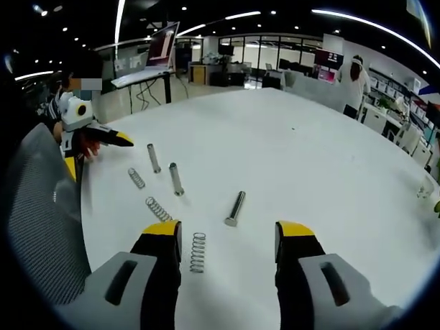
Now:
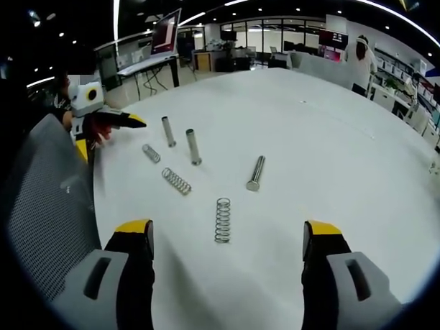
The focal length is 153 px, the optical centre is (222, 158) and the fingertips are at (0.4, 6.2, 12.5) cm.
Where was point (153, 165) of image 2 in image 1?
[138, 190]
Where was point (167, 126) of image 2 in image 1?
[152, 154]
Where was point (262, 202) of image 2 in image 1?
[237, 238]
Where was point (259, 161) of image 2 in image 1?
[239, 197]
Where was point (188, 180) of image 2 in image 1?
[170, 212]
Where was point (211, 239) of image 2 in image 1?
[187, 268]
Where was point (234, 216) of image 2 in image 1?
[209, 250]
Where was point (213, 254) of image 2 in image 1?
[188, 282]
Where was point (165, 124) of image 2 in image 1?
[151, 151]
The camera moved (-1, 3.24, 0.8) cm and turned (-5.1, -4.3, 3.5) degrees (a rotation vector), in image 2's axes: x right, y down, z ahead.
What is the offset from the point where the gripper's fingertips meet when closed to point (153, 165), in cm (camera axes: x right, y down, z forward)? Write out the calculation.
In image 1: (138, 190)
Lens distortion: too large to triangulate
Depth ≈ 24.8 cm
Right of the camera ≈ -12.1 cm
Down from the camera ≈ 1.3 cm
Offset = (right, down, depth) - fingertips = (-12.1, 1.3, 24.8) - (0.4, 6.2, 12.5) = (-12.5, -4.9, 12.3) cm
Would closing now pinch that exact spot? no
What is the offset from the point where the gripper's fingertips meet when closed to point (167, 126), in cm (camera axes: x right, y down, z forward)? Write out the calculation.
In image 1: (152, 154)
Lens distortion: too large to triangulate
Depth ≈ 25.3 cm
Right of the camera ≈ -9.7 cm
Down from the camera ≈ -5.5 cm
Offset = (right, down, depth) - fingertips = (-9.7, -5.5, 25.3) - (0.4, 6.2, 12.5) = (-10.1, -11.7, 12.8) cm
Would closing now pinch that exact spot? no
